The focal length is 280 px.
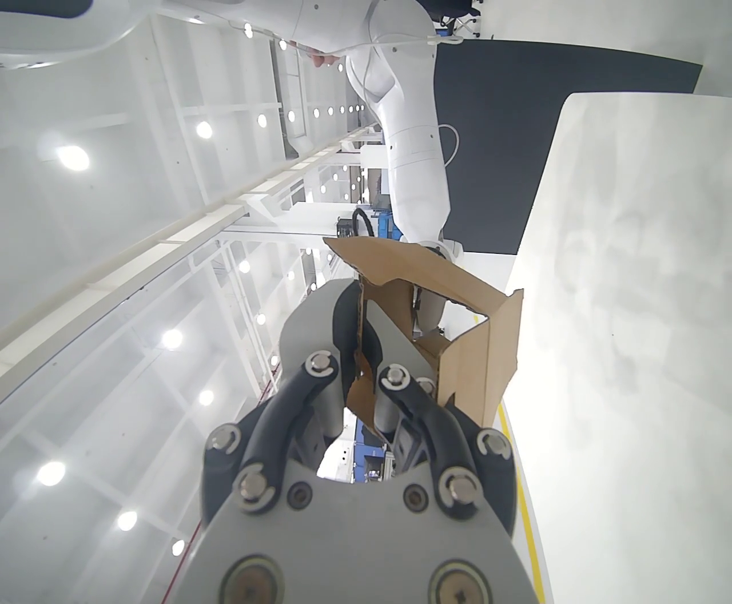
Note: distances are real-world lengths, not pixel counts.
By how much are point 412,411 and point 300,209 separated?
685.6cm

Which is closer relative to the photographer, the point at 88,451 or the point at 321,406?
the point at 321,406

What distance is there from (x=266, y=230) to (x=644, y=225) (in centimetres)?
627.6

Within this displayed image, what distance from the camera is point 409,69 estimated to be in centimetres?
34.7

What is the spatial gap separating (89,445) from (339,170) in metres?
7.899

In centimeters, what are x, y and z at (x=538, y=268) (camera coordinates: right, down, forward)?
(35.4, -7.2, 52.3)

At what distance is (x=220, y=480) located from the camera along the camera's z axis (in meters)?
0.065

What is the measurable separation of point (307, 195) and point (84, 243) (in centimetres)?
486.4

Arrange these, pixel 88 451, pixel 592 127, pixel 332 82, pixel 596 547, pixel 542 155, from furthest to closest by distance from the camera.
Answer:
pixel 332 82, pixel 88 451, pixel 542 155, pixel 592 127, pixel 596 547

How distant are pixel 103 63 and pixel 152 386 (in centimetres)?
498.0

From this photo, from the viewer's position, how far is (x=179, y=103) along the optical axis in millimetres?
4464

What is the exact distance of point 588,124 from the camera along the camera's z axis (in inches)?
14.94

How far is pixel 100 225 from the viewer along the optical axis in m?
3.870

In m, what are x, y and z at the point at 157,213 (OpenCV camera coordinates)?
(-3.484, -1.616, 4.614)

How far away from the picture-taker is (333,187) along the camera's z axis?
7596mm

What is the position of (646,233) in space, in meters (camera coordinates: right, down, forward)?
(0.318, -0.080, 0.277)

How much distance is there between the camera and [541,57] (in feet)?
2.559

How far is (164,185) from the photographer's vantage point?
462.4 cm

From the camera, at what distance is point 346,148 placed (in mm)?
7738

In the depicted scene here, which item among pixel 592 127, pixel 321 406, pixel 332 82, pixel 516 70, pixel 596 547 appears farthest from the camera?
pixel 332 82

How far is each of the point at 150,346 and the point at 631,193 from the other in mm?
5941

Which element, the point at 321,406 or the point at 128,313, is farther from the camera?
the point at 128,313

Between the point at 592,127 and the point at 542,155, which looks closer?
the point at 592,127
